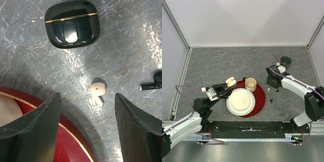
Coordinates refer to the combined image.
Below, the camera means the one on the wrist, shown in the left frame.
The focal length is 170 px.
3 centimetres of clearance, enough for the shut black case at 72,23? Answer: no
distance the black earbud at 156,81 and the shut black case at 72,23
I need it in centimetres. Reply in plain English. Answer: The real-world distance between the black earbud at 156,81 and the shut black case at 72,23 is approximately 10.3 centimetres.
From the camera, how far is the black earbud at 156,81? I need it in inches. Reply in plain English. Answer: The black earbud at 156,81 appears at a camera distance of 7.0 inches.
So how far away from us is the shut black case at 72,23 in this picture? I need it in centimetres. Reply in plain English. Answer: The camera sees the shut black case at 72,23 at a depth of 16.0 centimetres.
